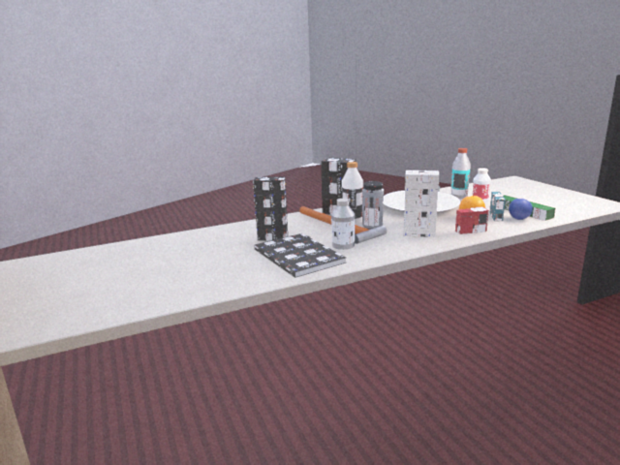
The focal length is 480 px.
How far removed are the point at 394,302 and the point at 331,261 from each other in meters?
1.640

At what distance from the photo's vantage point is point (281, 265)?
1.191 metres

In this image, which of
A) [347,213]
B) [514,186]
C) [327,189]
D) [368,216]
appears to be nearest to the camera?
[347,213]

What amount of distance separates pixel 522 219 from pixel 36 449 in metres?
1.879

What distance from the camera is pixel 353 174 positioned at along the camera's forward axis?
1455mm

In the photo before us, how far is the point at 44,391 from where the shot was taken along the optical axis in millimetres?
2095

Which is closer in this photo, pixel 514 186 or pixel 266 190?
pixel 266 190

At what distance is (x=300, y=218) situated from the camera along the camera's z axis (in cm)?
155.9

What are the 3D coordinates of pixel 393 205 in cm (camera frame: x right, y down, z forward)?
(28.2, -9.0, 162.4)

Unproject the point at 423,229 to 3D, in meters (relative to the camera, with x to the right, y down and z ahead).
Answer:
(0.320, -0.010, 1.357)

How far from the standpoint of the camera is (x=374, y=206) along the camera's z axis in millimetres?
1411

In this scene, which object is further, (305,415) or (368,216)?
(305,415)

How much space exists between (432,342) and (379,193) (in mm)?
1219

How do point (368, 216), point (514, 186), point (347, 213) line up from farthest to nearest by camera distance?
point (514, 186) > point (368, 216) > point (347, 213)

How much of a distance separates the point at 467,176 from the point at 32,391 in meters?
2.006

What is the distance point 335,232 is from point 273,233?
18.9 centimetres

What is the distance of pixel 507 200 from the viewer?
1.560 metres

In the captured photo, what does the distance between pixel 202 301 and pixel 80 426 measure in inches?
48.50

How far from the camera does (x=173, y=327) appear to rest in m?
2.561

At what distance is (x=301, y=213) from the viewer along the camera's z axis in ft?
5.223

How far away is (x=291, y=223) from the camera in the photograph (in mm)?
1517

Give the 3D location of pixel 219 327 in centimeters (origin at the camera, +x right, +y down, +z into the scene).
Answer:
(-47.7, 50.3, 254.6)

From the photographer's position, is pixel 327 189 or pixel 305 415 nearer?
pixel 327 189
